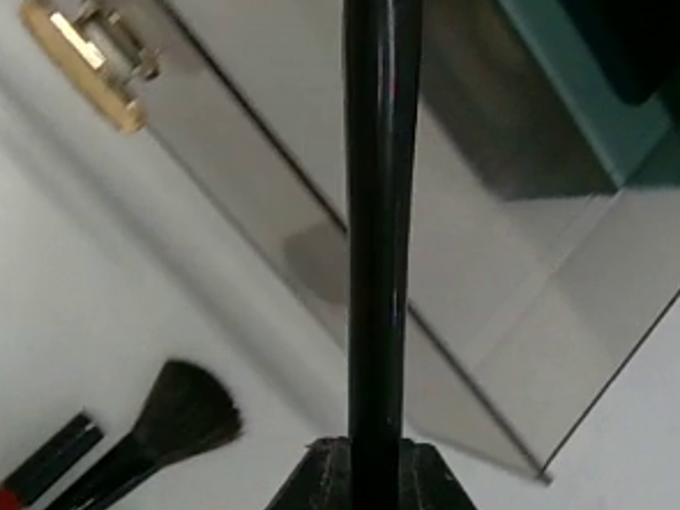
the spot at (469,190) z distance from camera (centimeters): 42.3
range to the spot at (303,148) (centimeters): 38.3
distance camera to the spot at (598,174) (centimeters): 35.9
